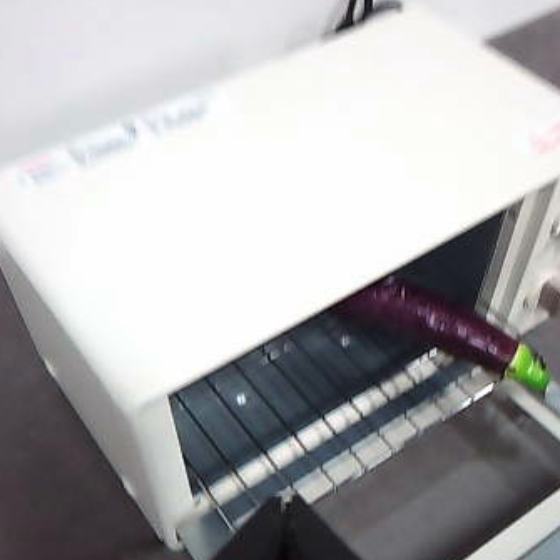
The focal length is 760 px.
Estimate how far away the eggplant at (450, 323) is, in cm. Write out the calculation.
Actual size ≈ 3.1 cm
Edges: (440, 348), (457, 306)
Size in the image = sqrt((457 - 440)^2 + (348 - 306)^2) = 45 px
Distance = focal length * actual size / size in the image = 760 * 3.1 / 45 = 52.4 cm
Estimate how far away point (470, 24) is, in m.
0.896
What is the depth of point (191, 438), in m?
0.528
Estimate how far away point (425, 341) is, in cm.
52.7
